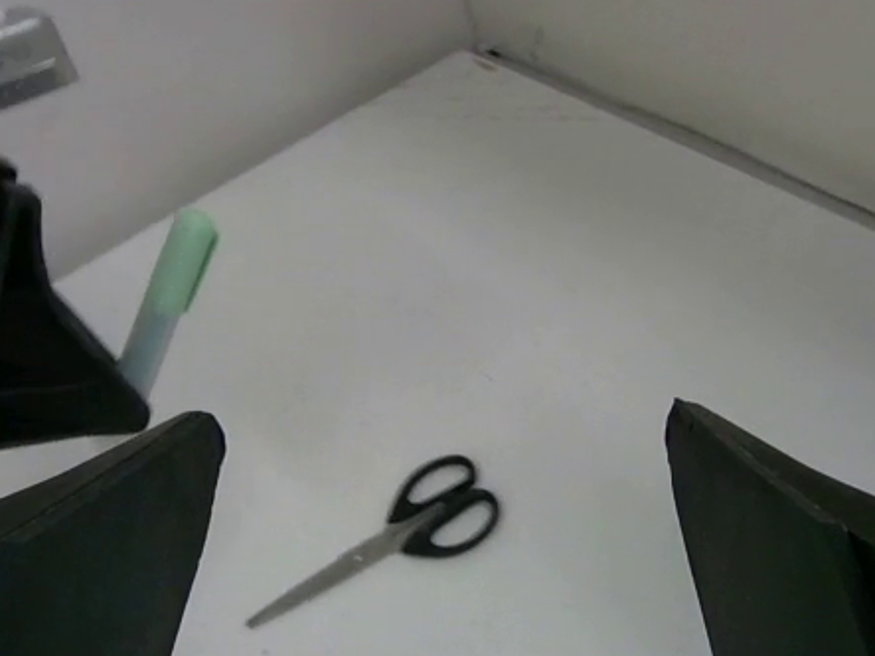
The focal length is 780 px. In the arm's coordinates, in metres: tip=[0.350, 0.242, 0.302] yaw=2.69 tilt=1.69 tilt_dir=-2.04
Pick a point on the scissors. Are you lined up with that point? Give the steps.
Scissors: pixel (415, 520)
Spot straight below the gripper: below the image
Error right in the image ≈ -0.080 m
Error up in the image ≈ 0.161 m
Image right, in the arm's axes = (cos(yaw), sin(yaw)) = (cos(2.69), sin(2.69)) = (-0.900, 0.436)
Image up, in the arm's axes = (-sin(yaw), cos(yaw)) = (-0.436, -0.900)
Move = error right * image right + error up * image up = -0.080 * (-0.900, 0.436) + 0.161 * (-0.436, -0.900) = (0.002, -0.180) m
New position = tip + move = (0.350, 0.242) + (0.002, -0.180) = (0.352, 0.062) m
Length of the move = sqrt(0.002^2 + (-0.180)^2) = 0.180 m
Lined up (within 0.02 m)? 0.180 >= 0.02, so no
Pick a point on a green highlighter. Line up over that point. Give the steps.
Green highlighter: pixel (192, 240)
Spot straight below the gripper: below the image
Error right in the image ≈ -0.130 m
Error up in the image ≈ 0.177 m
Image right, in the arm's axes = (cos(yaw), sin(yaw)) = (cos(2.69), sin(2.69)) = (-0.900, 0.436)
Image up, in the arm's axes = (-sin(yaw), cos(yaw)) = (-0.436, -0.900)
Move = error right * image right + error up * image up = -0.130 * (-0.900, 0.436) + 0.177 * (-0.436, -0.900) = (0.040, -0.216) m
New position = tip + move = (0.350, 0.242) + (0.040, -0.216) = (0.390, 0.026) m
Length of the move = sqrt(0.040^2 + (-0.216)^2) = 0.220 m
Lined up to begin with (within 0.02 m)? 0.220 >= 0.02, so no
